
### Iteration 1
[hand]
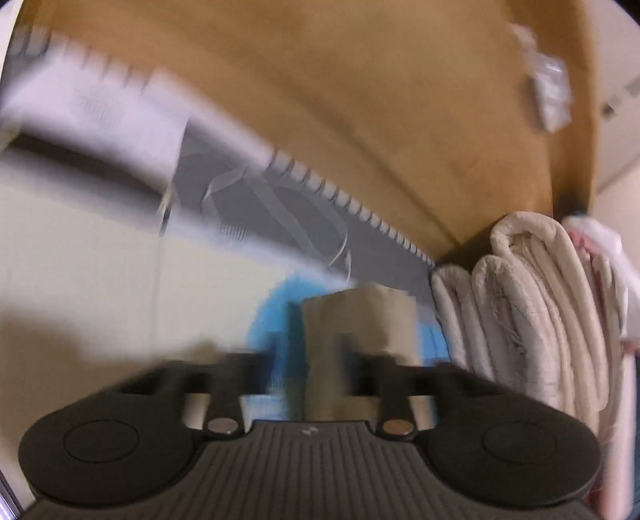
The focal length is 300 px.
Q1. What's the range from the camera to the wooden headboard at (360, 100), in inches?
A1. 13

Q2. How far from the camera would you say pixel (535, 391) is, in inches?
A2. 17

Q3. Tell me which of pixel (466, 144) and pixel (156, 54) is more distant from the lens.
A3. pixel (466, 144)

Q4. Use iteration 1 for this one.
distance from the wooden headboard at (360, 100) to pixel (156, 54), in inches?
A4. 10


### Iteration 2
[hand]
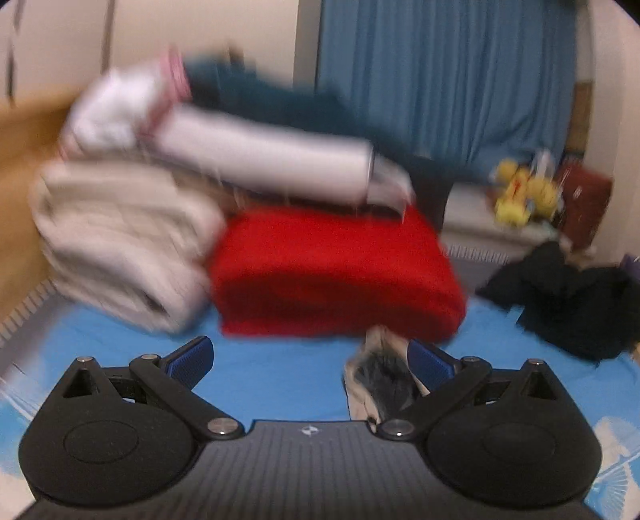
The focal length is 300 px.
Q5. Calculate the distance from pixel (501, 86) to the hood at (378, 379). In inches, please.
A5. 71

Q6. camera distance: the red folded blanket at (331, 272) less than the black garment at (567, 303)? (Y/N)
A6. Y

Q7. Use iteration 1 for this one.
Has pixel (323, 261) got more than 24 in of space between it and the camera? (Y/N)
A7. N

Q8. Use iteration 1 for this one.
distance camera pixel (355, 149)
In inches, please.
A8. 16

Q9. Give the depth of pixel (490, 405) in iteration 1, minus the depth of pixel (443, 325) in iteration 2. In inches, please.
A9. -21

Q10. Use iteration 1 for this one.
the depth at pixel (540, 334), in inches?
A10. 18

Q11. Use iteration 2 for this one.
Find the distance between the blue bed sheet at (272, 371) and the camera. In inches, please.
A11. 23

